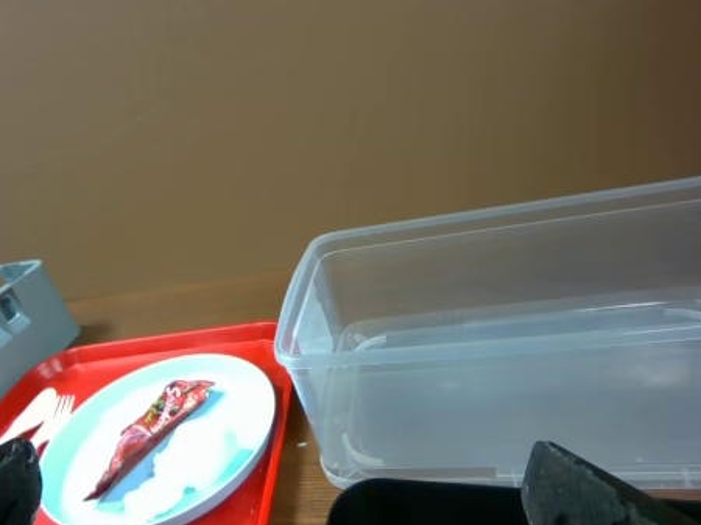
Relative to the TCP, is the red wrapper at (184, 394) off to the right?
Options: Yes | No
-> No
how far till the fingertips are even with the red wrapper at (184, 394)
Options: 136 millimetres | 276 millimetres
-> 276 millimetres
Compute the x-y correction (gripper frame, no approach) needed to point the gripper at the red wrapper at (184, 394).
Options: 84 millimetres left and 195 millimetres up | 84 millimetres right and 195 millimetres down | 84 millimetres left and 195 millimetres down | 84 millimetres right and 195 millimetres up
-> 84 millimetres left and 195 millimetres down
